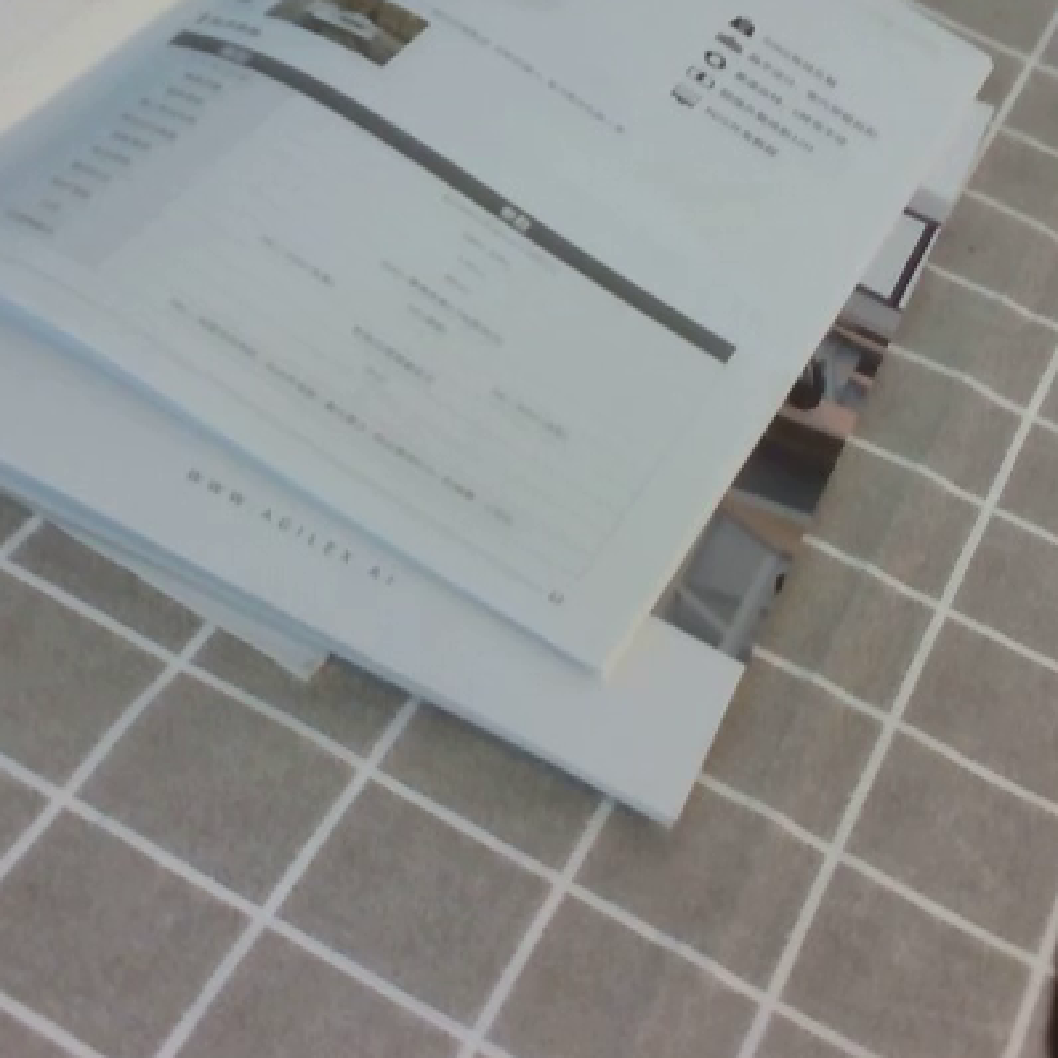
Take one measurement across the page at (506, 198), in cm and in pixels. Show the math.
Real span ≈ 20.1 cm
Edges: (202, 8), (793, 377)
Span in the image = √((793 - 202)² + (377 - 8)²) = 697 px
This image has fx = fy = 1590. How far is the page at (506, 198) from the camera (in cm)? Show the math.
Distance = focal length × real span / span in the image = 1590 × 20.1 / 697 = 45.9 cm
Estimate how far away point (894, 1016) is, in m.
0.337
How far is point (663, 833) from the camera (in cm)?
35.2
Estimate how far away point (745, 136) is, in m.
0.480
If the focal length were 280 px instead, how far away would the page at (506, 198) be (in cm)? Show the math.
Distance = focal length × real span / span in the image = 280 × 20.1 / 697 = 8.1 cm
